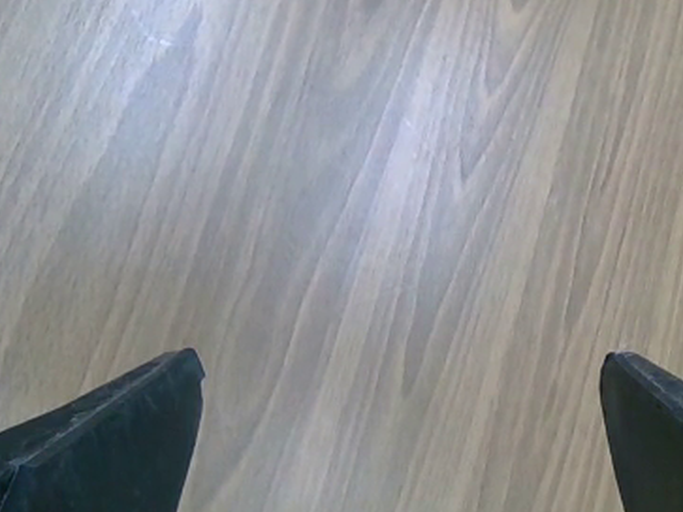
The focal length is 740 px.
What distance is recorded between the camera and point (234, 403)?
0.948ft

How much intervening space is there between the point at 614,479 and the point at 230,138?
0.236m

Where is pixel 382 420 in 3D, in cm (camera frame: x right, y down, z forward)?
(1.8, 6.9, 30.7)

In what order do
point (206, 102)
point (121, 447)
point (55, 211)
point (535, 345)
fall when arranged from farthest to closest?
point (535, 345) → point (206, 102) → point (55, 211) → point (121, 447)

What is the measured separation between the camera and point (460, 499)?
314mm

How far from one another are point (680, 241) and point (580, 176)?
2.72 inches

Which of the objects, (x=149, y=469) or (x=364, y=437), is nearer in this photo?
(x=149, y=469)

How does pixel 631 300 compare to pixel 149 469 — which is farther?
pixel 631 300

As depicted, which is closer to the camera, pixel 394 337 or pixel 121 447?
pixel 121 447

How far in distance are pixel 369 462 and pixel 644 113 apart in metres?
0.224

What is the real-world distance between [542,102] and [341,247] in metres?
0.125

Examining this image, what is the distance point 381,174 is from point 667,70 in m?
0.177

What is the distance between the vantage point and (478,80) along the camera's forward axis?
0.338 meters

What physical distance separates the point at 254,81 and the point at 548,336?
0.564 ft

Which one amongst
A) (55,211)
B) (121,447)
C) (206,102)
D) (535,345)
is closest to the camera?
(121,447)

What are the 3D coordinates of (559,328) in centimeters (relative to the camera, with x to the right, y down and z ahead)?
(10.3, 3.4, 33.8)

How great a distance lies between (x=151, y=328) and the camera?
0.283m

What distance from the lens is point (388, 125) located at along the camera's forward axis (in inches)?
12.65

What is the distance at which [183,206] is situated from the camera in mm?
291

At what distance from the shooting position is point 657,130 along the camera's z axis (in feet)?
1.210

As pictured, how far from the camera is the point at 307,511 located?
29.3 cm

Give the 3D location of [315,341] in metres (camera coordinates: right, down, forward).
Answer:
(-0.010, 0.035, 0.301)

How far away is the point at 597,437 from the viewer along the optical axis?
338mm
